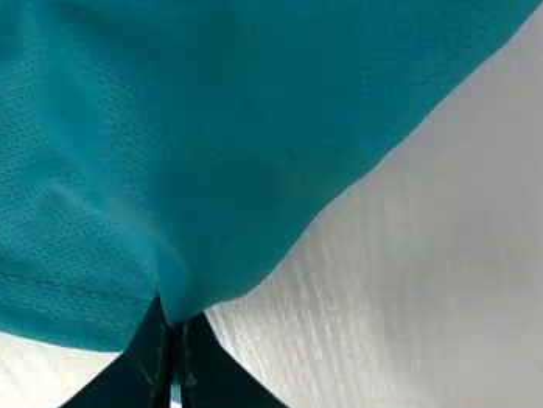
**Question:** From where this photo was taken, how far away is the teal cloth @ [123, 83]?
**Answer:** 4.5 inches

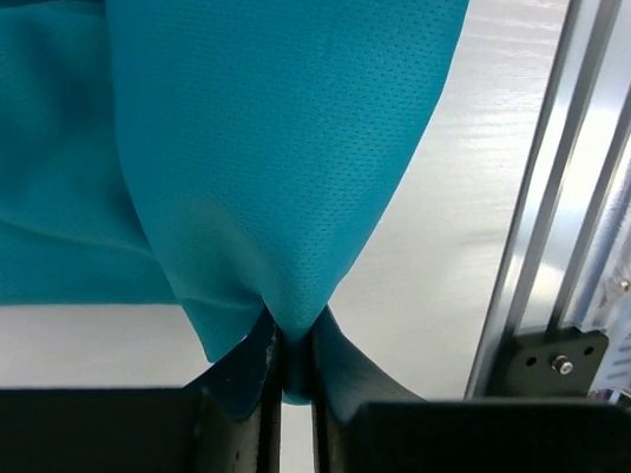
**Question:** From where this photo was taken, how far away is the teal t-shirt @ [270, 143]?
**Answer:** 4.2 inches

